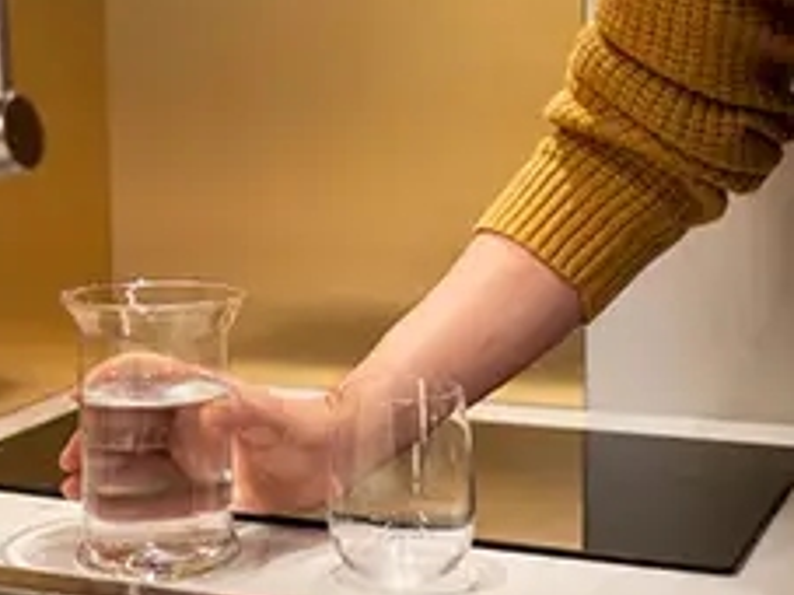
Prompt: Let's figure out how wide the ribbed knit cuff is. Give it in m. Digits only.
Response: 0.10

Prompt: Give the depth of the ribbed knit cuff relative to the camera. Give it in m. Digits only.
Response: 1.54

